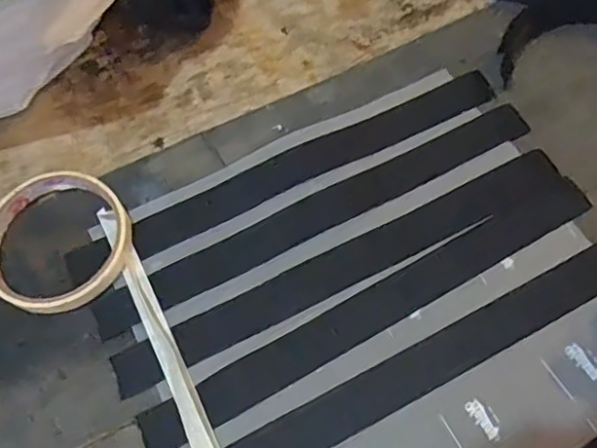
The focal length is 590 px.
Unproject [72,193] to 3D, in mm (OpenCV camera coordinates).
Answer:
(-142, -19, 375)

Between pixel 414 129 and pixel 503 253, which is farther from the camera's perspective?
pixel 414 129

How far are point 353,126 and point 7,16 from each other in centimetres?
22.9

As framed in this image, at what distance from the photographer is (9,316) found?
34.0cm

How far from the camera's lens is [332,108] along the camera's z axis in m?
0.40

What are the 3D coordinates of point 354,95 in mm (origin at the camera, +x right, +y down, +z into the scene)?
(38, -87, 401)

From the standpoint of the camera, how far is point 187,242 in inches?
14.20

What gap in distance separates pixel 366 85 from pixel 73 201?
8.12 inches

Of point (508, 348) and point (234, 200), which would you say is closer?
point (508, 348)

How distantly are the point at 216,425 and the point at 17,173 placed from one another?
0.693 feet

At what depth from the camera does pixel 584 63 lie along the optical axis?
15.76 inches

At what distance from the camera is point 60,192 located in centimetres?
37.5

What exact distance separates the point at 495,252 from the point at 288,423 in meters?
0.15

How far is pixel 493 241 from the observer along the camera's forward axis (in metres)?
0.35

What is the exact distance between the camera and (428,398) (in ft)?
1.02

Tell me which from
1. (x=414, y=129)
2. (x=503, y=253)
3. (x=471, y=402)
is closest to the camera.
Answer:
(x=471, y=402)

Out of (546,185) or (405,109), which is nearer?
(546,185)

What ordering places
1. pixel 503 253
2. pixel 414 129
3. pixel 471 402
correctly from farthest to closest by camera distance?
pixel 414 129 → pixel 503 253 → pixel 471 402

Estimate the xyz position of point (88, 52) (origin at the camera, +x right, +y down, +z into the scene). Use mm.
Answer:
(-150, -123, 425)

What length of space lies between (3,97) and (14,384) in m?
0.19

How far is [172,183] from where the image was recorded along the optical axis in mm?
374

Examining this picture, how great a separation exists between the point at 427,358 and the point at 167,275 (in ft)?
0.51

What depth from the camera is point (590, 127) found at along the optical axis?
38.6 cm
